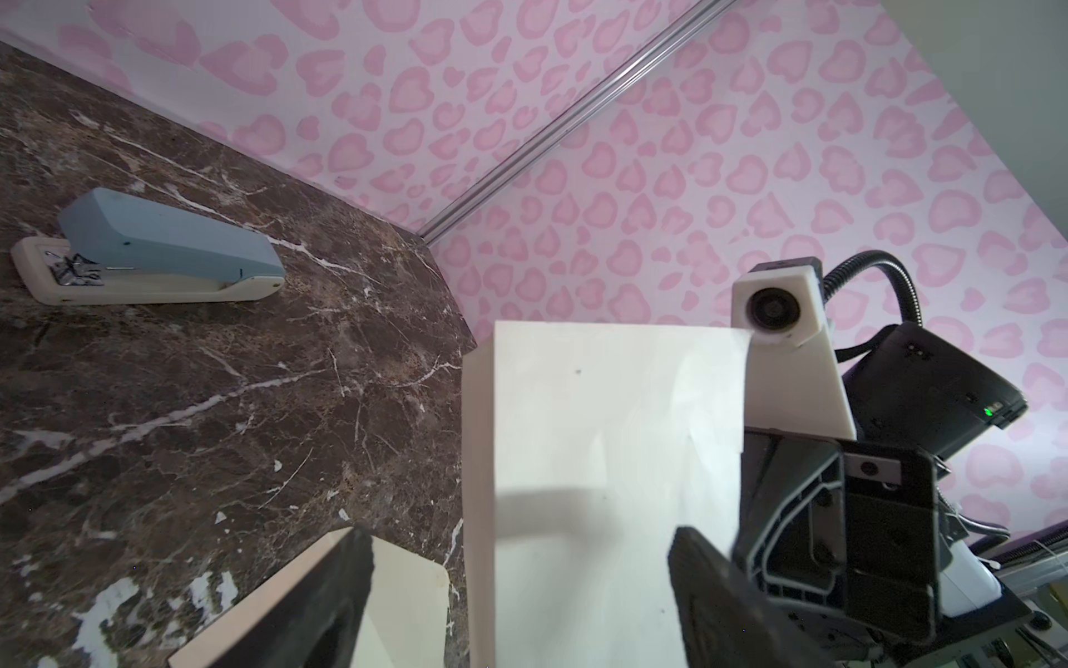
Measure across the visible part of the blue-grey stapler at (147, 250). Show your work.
Physical span ≈ 7.0 cm
Opposite edges: (147, 200), (149, 303)
Apparent span = √((149 − 147)² + (303 − 200)²) = 103 px
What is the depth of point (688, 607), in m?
0.085
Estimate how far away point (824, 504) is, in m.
0.160
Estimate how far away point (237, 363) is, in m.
0.308
